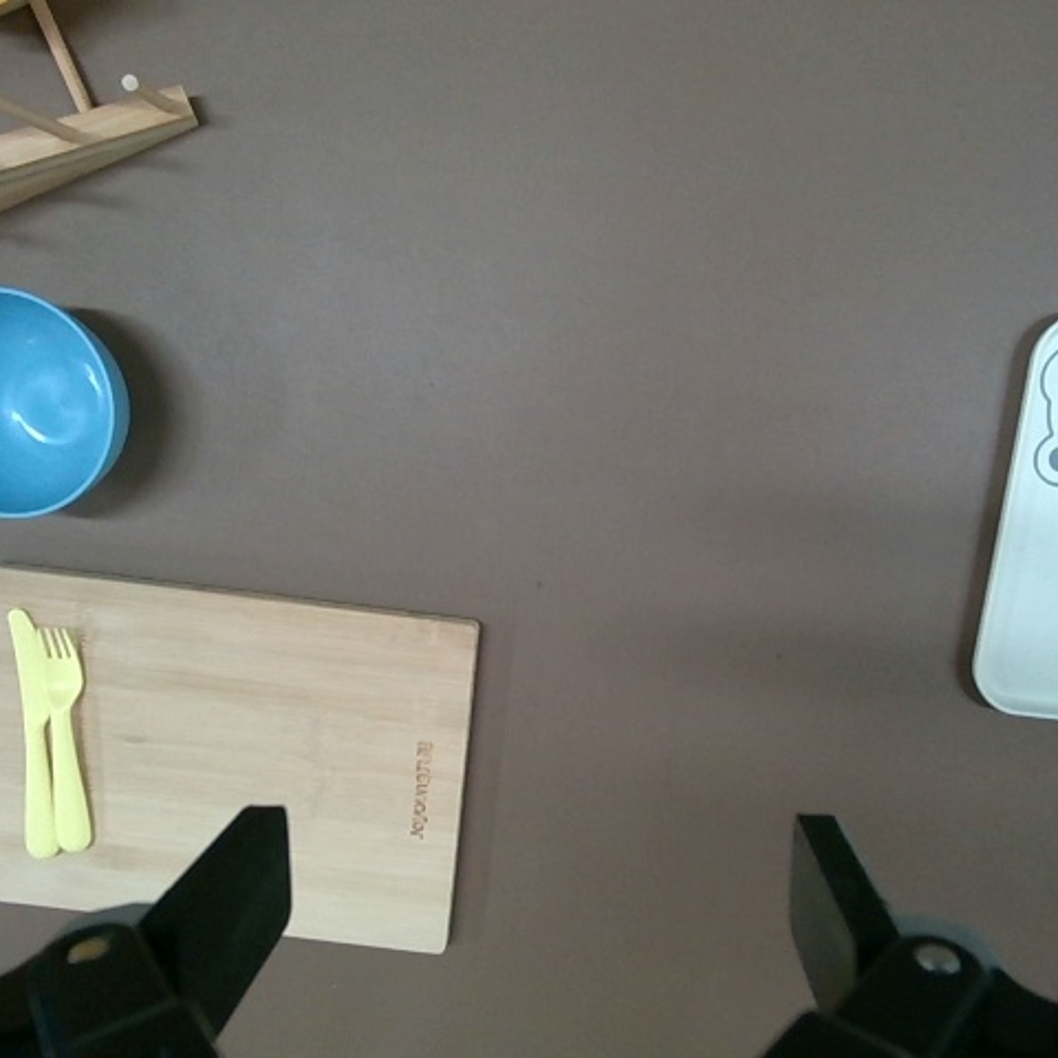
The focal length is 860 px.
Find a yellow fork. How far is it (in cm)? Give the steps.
Pixel: (62, 737)
Opposite edges: (58, 629), (78, 849)
Apparent size = √((78 − 58)² + (849 − 629)²) = 221 px
True size ≈ 15.3 cm
Depth = focal length × true size / apparent size = 860 × 15.3 / 221 = 59.5 cm
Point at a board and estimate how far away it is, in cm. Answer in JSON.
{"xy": [239, 761], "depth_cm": 57.4}
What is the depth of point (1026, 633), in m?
0.566
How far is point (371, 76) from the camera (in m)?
0.523
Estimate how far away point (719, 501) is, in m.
0.560
